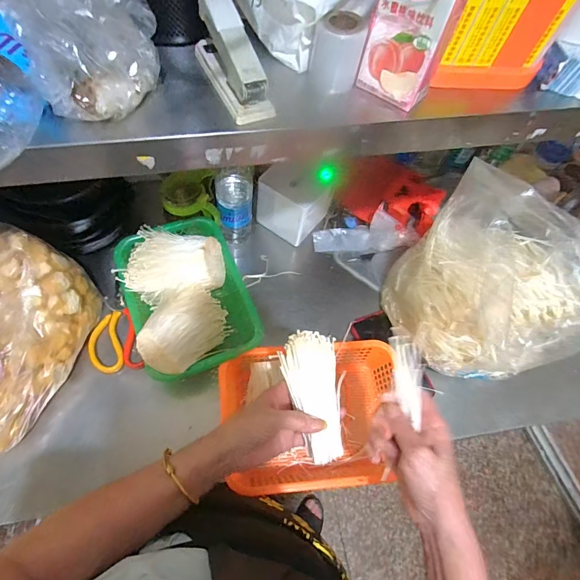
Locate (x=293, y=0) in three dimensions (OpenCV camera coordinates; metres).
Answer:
(0.001, -0.247, 0.335)

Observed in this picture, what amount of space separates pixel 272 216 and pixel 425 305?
31.9 cm

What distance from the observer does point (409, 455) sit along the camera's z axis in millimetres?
321

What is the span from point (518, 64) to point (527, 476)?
4.845ft

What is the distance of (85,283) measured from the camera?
575 millimetres

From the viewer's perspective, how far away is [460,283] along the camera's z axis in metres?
0.55

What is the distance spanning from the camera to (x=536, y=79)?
43.0 cm

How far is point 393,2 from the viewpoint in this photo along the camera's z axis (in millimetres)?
331

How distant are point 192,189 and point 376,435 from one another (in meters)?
0.49

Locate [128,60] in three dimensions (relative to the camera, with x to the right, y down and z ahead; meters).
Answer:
(-0.141, -0.197, 0.322)

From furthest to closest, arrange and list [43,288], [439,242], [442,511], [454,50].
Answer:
[439,242] → [43,288] → [454,50] → [442,511]

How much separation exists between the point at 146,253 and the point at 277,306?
0.25 metres

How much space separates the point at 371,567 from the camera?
110.6 centimetres

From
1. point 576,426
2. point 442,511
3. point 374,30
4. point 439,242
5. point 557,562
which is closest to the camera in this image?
point 442,511

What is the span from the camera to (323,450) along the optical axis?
0.38 metres

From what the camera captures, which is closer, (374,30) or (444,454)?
(444,454)

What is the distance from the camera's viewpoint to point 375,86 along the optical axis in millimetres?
385

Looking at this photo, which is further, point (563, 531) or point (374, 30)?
point (563, 531)

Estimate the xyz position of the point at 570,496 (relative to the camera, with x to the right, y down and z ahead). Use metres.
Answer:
(0.986, 0.736, 1.289)

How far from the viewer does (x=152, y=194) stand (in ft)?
1.98

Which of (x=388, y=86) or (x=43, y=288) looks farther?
(x=43, y=288)

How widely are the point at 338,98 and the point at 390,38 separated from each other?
0.239 ft

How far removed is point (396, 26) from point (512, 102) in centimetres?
18.3
